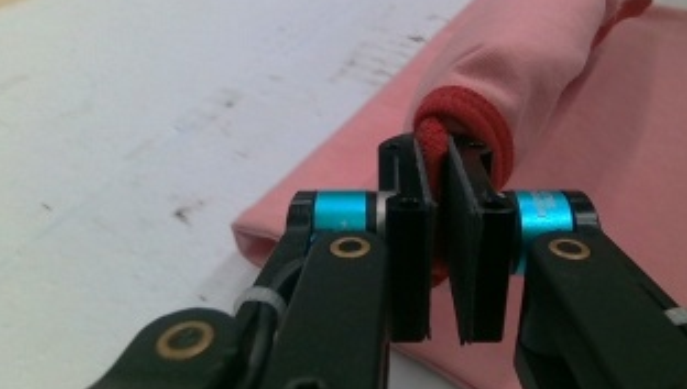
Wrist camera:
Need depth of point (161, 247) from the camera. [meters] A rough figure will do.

0.20 m

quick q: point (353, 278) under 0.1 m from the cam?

Yes

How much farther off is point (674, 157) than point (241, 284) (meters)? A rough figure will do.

0.04 m

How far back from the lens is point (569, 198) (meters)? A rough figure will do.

0.08 m

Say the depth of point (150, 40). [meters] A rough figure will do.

0.31 m

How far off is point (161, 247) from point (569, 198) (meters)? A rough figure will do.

0.16 m

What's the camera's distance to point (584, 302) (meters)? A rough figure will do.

0.06 m

